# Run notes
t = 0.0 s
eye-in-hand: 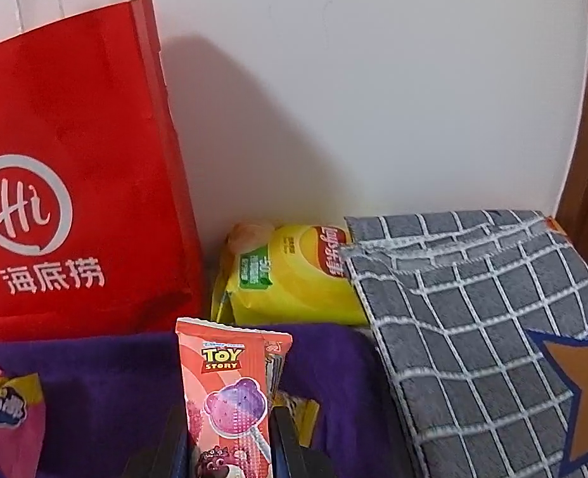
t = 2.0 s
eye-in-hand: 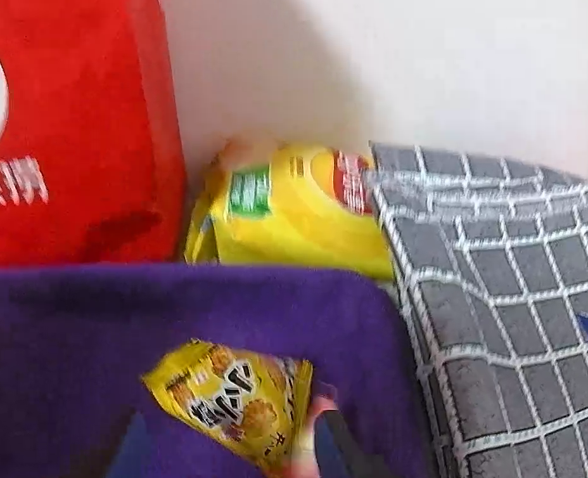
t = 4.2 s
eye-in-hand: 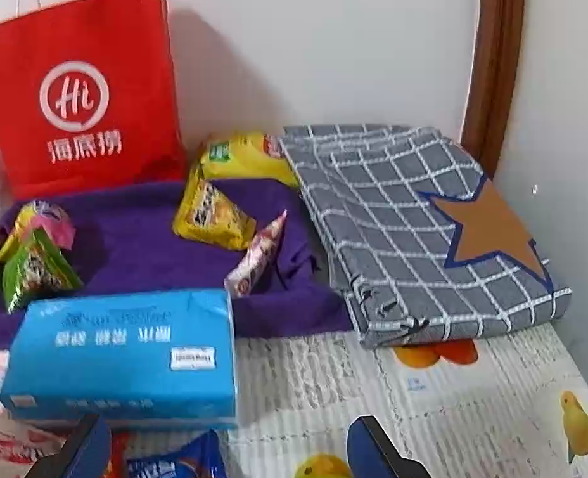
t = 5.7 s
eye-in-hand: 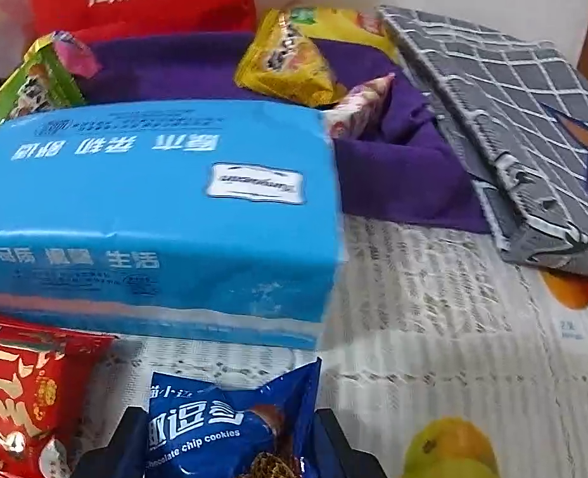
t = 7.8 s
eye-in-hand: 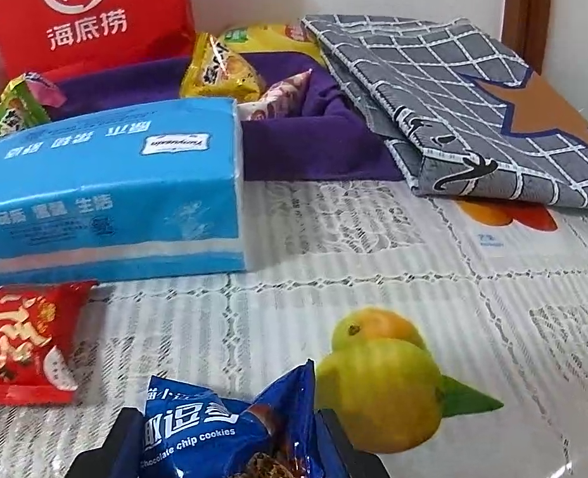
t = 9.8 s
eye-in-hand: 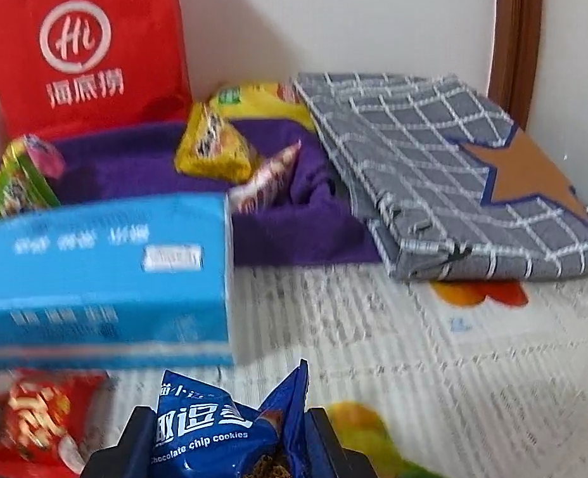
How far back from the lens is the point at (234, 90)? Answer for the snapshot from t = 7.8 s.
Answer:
approximately 31.0 centimeters
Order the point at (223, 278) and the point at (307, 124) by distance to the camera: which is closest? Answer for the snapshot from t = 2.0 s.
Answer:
the point at (223, 278)
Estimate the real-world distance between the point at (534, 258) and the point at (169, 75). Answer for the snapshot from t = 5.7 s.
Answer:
approximately 30.6 centimeters
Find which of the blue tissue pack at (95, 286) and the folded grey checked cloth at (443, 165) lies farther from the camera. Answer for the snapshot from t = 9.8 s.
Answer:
the folded grey checked cloth
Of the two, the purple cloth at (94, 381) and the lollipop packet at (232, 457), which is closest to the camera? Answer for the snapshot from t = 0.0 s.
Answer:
the lollipop packet
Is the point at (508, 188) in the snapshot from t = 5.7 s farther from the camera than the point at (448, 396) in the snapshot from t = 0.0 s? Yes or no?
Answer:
no
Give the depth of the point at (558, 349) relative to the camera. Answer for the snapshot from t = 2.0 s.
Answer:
approximately 20.7 centimeters
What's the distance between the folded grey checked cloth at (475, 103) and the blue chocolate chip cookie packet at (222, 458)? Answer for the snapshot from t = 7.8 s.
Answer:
approximately 36.6 centimeters
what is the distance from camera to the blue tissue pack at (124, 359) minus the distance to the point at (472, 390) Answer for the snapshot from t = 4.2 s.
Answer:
approximately -7.0 centimeters
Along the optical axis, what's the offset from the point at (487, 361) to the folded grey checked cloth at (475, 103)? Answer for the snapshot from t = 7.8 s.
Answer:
approximately 18.7 centimeters
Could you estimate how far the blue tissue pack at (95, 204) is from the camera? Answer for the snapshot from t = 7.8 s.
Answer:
approximately 13.7 centimeters
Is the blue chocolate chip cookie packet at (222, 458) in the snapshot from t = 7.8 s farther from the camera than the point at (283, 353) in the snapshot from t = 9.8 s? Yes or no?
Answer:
no
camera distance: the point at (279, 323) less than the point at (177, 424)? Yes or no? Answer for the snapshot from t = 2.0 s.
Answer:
no
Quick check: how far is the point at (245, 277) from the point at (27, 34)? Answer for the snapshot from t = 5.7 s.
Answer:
approximately 43.5 centimeters
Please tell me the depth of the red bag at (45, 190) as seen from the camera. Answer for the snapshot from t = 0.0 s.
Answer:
approximately 22.0 centimeters
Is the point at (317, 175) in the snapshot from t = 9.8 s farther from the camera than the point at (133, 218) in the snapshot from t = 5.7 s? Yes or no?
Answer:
yes
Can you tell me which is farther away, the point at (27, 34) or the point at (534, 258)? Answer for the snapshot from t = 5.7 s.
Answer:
the point at (27, 34)
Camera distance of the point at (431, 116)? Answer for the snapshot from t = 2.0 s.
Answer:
approximately 31.2 centimeters
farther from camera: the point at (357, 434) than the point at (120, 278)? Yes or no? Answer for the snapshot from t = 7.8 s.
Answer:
no
